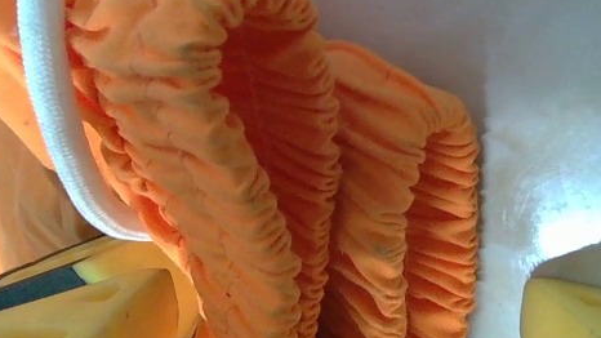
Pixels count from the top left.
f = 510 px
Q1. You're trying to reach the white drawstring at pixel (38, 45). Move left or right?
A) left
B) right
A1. A) left

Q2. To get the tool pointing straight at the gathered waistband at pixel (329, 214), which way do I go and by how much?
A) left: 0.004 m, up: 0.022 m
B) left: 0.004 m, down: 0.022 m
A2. A) left: 0.004 m, up: 0.022 m

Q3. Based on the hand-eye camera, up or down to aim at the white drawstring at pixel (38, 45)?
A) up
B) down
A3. A) up

